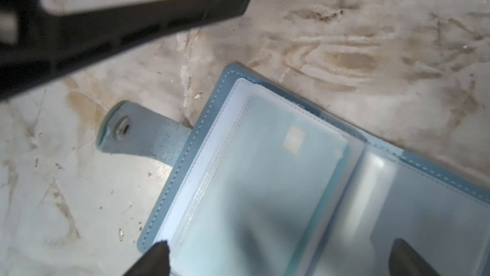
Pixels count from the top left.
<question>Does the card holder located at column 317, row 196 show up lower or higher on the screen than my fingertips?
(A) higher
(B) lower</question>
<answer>A</answer>
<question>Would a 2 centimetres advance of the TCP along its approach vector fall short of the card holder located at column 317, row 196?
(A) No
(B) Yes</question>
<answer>B</answer>
